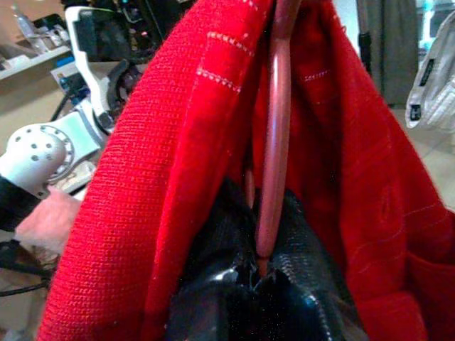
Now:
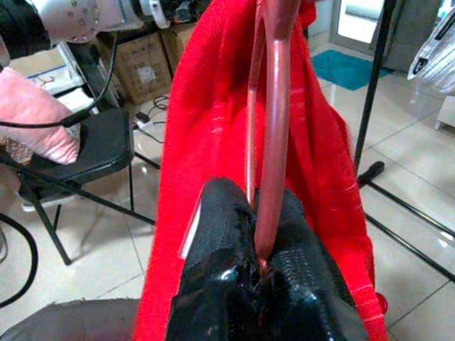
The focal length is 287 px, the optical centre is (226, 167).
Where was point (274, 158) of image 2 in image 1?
moved
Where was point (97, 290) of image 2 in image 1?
out of view
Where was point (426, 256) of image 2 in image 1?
out of view
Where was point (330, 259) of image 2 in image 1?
on the gripper
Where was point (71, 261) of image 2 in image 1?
out of view
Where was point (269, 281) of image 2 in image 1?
on the gripper
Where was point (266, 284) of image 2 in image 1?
on the gripper
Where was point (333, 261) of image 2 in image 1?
on the gripper
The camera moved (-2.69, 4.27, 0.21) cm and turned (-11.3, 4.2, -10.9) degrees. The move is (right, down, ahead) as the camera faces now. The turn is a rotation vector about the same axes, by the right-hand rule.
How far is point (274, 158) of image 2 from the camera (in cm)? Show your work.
Match in image 1: it moved, so can't triangulate
Depth by eye ≈ 5.8 cm
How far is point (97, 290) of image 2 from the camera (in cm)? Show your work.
Match in image 1: out of view, so can't triangulate
Depth by eye ≈ 100.7 cm
